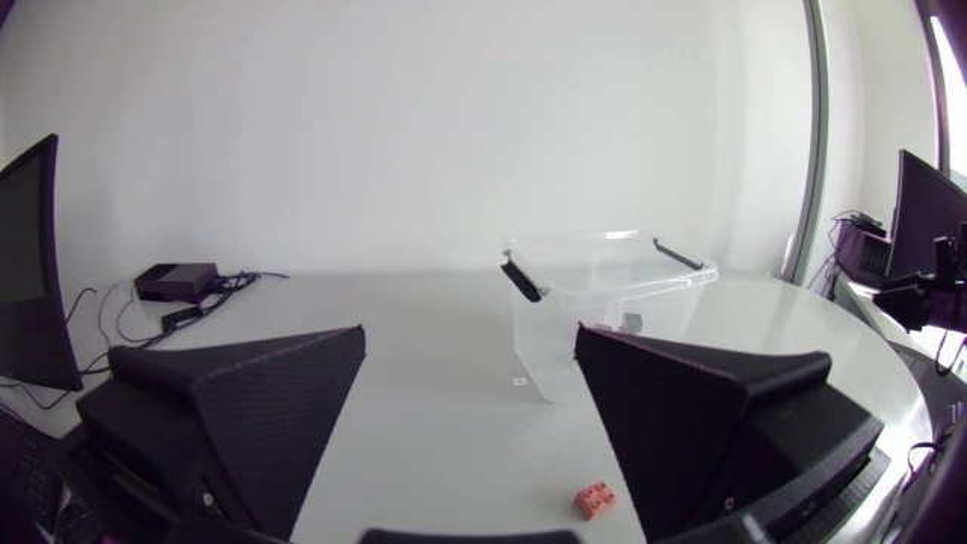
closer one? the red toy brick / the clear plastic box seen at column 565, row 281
red toy brick
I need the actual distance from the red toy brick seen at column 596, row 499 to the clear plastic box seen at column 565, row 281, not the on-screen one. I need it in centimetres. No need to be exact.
34
